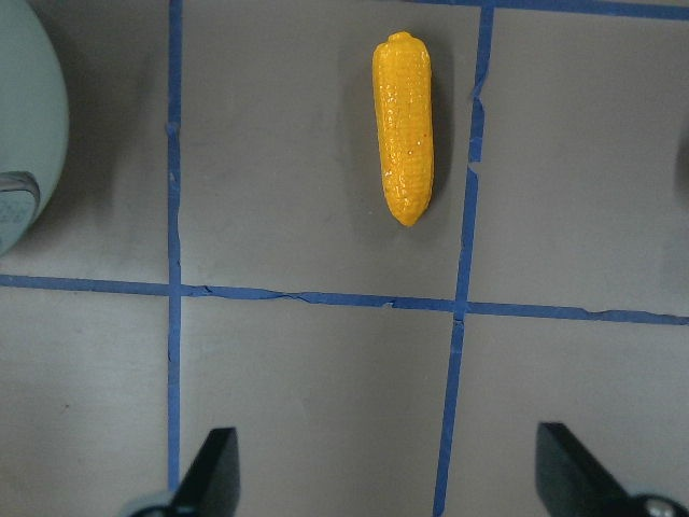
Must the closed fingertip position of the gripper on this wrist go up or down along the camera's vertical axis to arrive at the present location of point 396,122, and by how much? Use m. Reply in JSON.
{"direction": "up", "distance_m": 0.154}

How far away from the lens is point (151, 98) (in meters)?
0.388

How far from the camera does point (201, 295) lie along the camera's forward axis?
1.359ft

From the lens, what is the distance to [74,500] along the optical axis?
0.446 meters

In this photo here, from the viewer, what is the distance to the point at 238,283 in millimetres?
412

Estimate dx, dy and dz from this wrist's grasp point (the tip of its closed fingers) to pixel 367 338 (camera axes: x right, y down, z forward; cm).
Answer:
(0.3, 1.0, 26.0)

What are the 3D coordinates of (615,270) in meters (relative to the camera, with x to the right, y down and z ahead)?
(0.217, 0.013, 0.408)

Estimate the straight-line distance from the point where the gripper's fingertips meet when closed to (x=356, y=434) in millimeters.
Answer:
291

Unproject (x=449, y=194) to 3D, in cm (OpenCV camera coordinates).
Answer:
(7.9, -4.9, 39.9)

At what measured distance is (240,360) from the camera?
0.423 metres

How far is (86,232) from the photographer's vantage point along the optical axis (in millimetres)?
406

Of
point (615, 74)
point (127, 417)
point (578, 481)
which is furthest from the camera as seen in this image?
point (127, 417)

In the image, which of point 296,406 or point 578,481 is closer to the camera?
point 578,481

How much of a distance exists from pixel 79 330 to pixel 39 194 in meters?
0.134

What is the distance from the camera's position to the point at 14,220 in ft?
1.072

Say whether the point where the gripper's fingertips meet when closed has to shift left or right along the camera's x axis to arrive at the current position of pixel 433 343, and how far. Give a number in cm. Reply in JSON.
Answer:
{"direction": "right", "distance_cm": 5.9}

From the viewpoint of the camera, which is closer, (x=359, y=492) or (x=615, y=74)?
(x=615, y=74)

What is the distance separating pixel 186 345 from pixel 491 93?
32.2 centimetres

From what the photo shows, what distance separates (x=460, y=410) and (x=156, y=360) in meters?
0.264

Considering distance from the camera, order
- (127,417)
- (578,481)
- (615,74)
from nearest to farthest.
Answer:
(578,481) < (615,74) < (127,417)

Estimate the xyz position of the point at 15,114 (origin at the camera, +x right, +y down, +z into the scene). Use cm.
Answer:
(-22.6, -9.5, 33.4)

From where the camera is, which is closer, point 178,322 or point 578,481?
point 578,481

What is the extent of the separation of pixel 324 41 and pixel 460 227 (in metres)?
0.180

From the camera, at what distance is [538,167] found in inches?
15.54

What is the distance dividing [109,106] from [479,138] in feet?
0.957

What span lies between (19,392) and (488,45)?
19.07 inches

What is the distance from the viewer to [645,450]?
434mm
